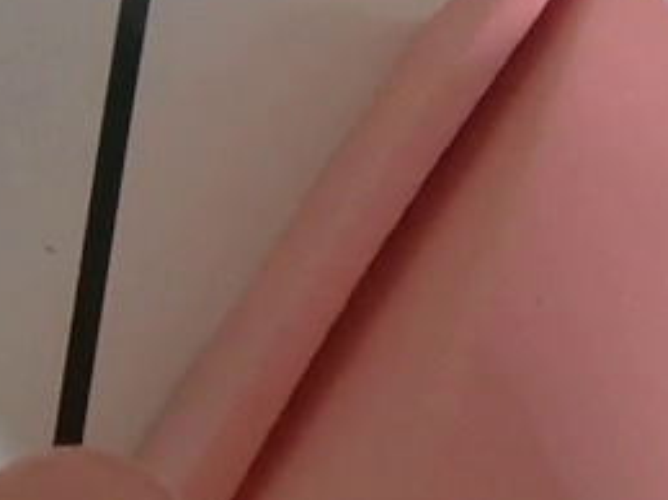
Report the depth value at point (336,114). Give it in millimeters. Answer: 159mm
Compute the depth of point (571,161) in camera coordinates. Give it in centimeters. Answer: 11.3cm
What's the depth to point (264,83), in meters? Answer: 0.152m
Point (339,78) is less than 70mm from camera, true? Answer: no
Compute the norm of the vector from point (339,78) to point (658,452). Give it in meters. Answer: 0.080m
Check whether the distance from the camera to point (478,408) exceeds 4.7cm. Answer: yes
